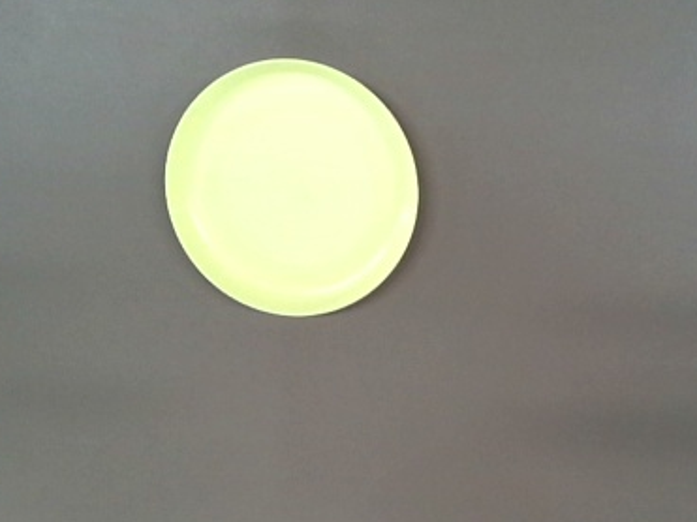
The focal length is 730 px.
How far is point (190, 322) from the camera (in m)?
0.58
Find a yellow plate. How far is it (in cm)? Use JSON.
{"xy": [292, 177], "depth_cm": 54.5}
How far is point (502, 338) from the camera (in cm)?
58.9
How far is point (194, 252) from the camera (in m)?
0.55
